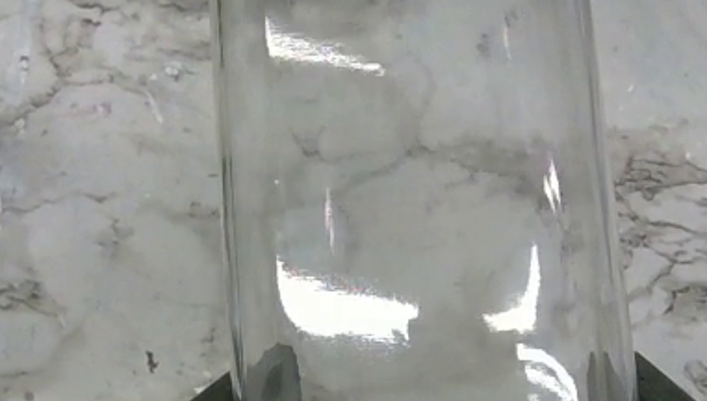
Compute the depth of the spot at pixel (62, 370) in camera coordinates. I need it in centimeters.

35.5 cm

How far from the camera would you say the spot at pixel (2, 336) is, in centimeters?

35.9 cm

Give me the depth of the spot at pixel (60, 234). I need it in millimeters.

357 mm

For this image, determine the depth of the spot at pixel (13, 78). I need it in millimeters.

362 mm

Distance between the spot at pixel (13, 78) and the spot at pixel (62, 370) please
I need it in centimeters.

12.2 cm

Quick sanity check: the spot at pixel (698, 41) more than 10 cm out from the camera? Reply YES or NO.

YES

